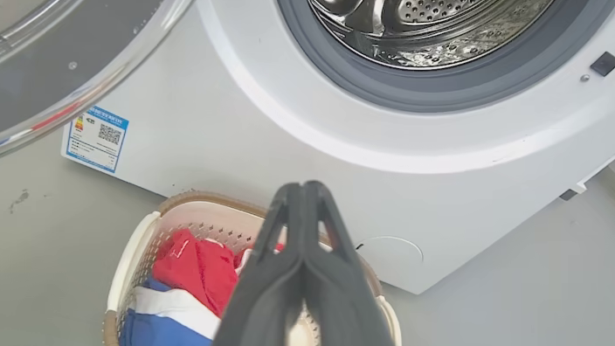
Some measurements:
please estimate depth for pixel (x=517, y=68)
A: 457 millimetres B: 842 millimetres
A
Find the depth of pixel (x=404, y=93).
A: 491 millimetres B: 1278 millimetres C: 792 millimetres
A
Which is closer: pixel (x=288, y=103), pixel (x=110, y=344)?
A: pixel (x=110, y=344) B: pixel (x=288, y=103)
A
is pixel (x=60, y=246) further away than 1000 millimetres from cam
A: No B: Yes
A
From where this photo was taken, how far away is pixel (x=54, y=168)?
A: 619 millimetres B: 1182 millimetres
A
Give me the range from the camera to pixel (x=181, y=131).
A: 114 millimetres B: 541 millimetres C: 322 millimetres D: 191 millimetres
B
